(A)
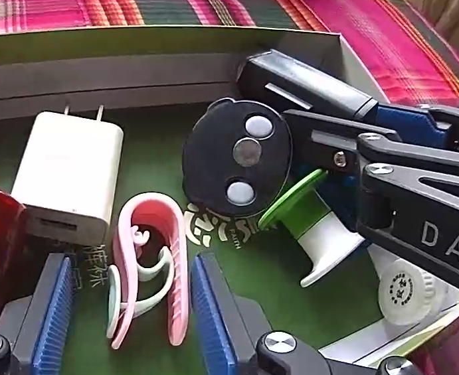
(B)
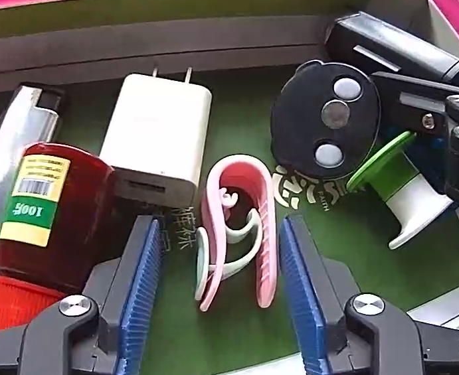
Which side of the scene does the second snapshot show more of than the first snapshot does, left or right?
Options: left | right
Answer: left
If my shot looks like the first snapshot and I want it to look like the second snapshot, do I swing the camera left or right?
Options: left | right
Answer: left
